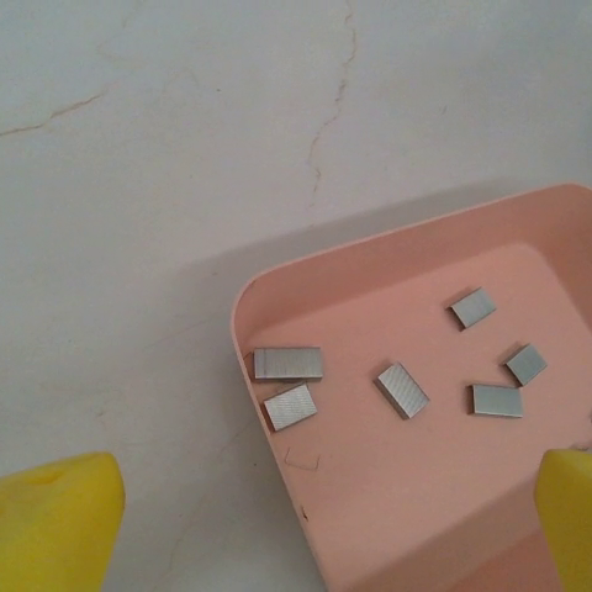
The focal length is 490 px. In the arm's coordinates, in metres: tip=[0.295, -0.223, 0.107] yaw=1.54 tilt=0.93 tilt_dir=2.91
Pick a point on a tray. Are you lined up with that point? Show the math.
Tray: at (250, 308)
Where the gripper would land if it went straight down: (263, 502)
Offset right in the picture ~ -0.012 m
Offset up in the picture ~ 0.060 m
Picture right, in the arm's axes = (cos(yaw), sin(yaw)) = (cos(1.54), sin(1.54)) = (0.031, 1.000)
Picture up, in the arm's axes = (-sin(yaw), cos(yaw)) = (-1.000, 0.031)
Move = offset right * picture right + offset up * picture up = -0.012 * (0.031, 1.000) + 0.060 * (-1.000, 0.031) = (-0.060, -0.010) m
New position = tip + move = (0.295, -0.223) + (-0.060, -0.010) = (0.235, -0.233) m
Length of the move = sqrt((-0.060)**2 + (-0.010)**2) = 0.061 m
Lined up (within 0.02 m)? 0.061 >= 0.02, so no
